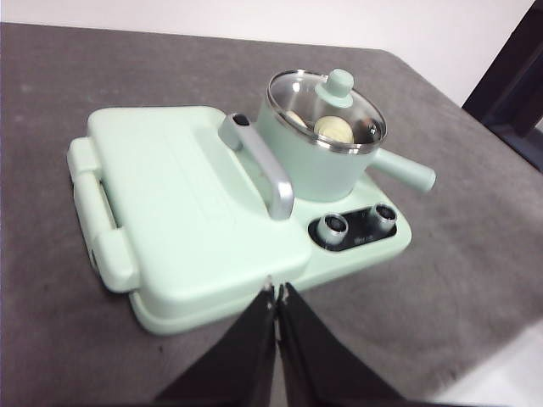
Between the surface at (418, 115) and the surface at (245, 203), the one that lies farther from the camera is the surface at (418, 115).
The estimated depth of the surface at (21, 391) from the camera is 30.1 cm.
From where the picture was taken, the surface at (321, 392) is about 6.8 cm away.
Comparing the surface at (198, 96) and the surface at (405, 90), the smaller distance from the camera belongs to the surface at (198, 96).
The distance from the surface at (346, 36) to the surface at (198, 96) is 56.1 cm.
